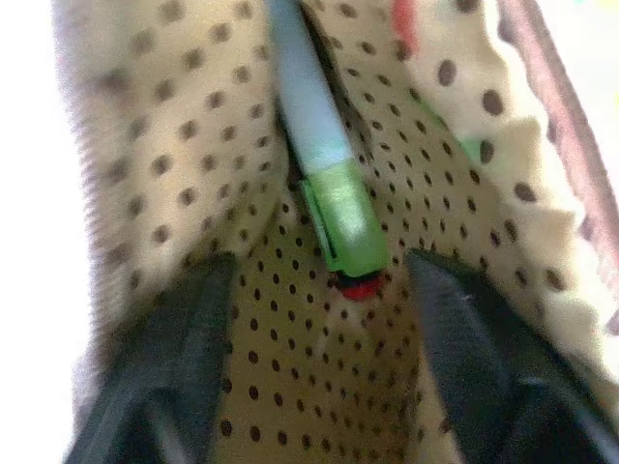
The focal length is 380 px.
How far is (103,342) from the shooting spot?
65 millimetres

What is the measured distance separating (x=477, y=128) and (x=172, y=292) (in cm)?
6.6

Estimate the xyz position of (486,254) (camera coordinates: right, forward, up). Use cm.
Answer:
(4.1, 8.5, -0.5)

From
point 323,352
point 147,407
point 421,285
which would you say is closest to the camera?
point 147,407

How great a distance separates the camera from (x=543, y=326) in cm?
6.7

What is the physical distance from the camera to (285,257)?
0.497 feet

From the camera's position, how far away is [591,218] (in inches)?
2.39

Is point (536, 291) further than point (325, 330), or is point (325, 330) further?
point (325, 330)

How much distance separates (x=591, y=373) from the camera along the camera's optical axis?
61 mm

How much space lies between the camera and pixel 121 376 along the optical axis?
0.200 feet

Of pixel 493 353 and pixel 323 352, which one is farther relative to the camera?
pixel 323 352

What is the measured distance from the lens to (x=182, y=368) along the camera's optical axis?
61 mm

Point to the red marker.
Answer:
(361, 286)

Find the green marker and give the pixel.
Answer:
(338,212)

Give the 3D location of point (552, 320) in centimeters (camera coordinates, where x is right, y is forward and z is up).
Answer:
(4.3, 6.6, -1.5)

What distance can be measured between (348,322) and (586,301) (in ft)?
0.345

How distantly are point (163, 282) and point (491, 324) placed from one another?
63 millimetres

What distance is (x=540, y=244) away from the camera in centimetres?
6.6

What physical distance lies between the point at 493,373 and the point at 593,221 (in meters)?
0.029
